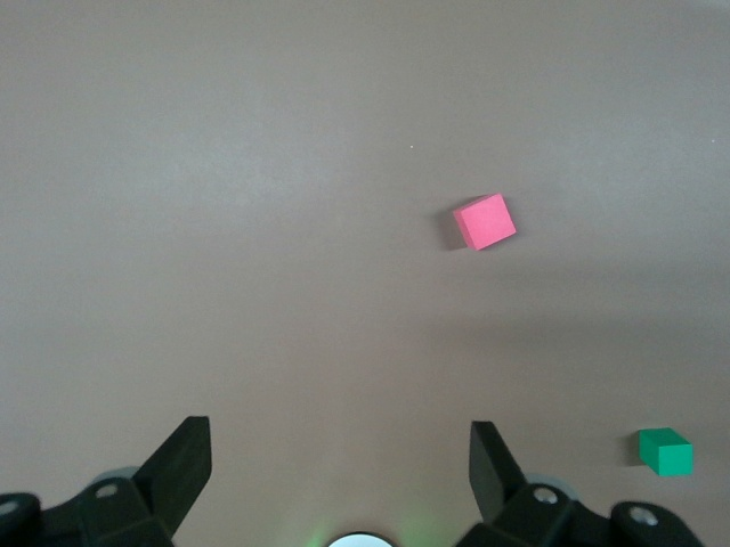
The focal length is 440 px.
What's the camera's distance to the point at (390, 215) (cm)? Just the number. 65.9
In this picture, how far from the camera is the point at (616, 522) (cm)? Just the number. 9.7
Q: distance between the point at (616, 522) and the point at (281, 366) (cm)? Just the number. 63.8
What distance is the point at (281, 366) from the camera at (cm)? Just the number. 69.9
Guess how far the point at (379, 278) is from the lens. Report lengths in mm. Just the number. 674
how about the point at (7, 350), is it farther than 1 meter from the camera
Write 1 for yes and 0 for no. 0
